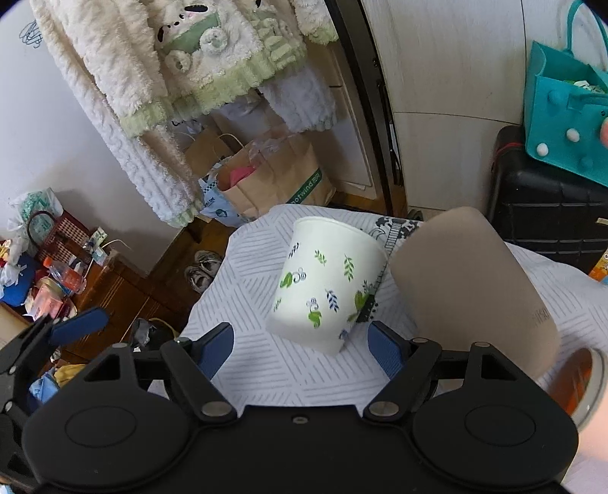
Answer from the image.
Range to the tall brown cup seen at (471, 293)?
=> Estimated at 12.5 cm.
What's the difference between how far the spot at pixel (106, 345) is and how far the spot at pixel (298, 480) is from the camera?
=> The spot at pixel (106, 345) is 77.7 cm farther back.
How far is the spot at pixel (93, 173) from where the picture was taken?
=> Its depth is about 91.0 cm.
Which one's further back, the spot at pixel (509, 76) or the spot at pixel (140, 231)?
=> Probably the spot at pixel (140, 231).
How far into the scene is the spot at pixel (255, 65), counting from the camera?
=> It's 37.1 cm away.
